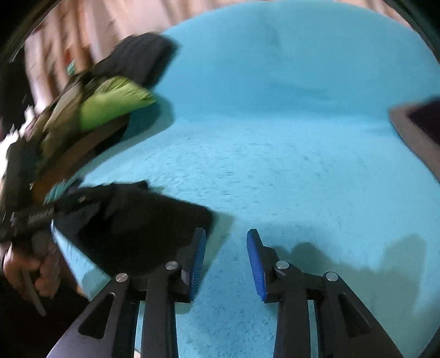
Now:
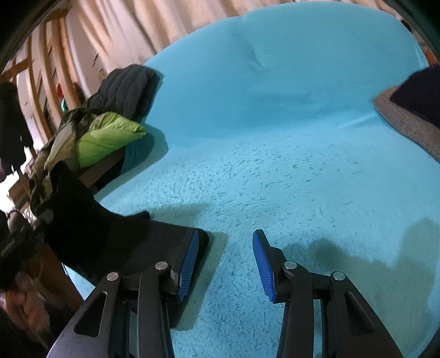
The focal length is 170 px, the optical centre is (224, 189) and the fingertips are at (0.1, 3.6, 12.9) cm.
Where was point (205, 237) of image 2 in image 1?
[210, 216]
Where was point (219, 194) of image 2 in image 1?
[226, 173]
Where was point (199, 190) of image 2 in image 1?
[205, 166]
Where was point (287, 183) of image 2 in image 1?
[297, 173]
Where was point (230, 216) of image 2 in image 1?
[237, 197]
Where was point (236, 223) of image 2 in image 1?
[243, 206]
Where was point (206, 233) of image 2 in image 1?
[210, 212]
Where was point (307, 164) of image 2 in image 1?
[318, 158]
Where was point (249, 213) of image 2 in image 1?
[257, 198]
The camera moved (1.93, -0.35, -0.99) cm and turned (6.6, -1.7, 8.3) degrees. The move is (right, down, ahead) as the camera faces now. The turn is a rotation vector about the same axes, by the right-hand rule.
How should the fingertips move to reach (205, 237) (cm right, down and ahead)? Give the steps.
Same point in image 1: (210, 216)
Lens distortion: too large to triangulate
Depth ≈ 20.3 cm
Right of the camera ≈ -2.4 cm
Down from the camera ≈ 6.0 cm
From the fingertips = (right, down, depth) - fingertips = (-2.4, 6.0, 20.3) - (0.1, 3.6, 12.9) = (-2.5, 2.4, 7.4) cm
Between the fingers? no
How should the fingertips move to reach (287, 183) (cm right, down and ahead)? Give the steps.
Same point in image 1: (297, 173)
Lens distortion: too large to triangulate
Depth ≈ 26.0 cm
Right of the camera ≈ 10.1 cm
Down from the camera ≈ -0.9 cm
From the fingertips = (right, down, depth) - fingertips = (10.1, -0.9, 26.0) - (0.1, 3.6, 12.9) = (10.0, -4.5, 13.1) cm
Between the fingers? no
